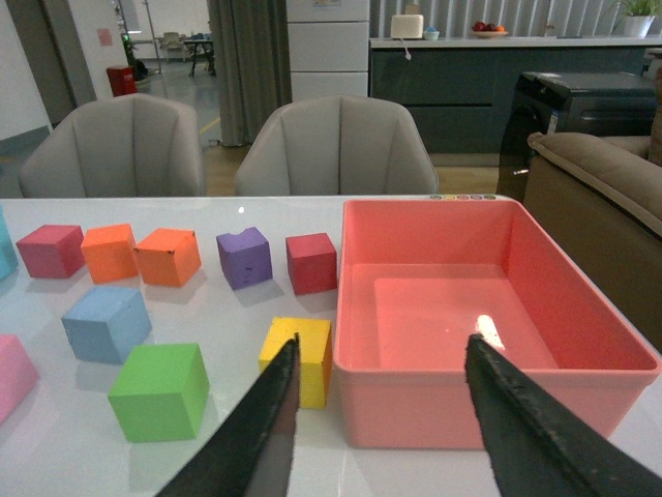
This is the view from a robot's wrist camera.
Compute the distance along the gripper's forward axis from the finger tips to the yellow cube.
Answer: 23.6 cm
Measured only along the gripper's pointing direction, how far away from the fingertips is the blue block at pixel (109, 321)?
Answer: 25.8 cm
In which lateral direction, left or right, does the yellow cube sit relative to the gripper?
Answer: Left
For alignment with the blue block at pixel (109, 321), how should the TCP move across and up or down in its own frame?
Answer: 24.1 cm left; 20.6 cm down
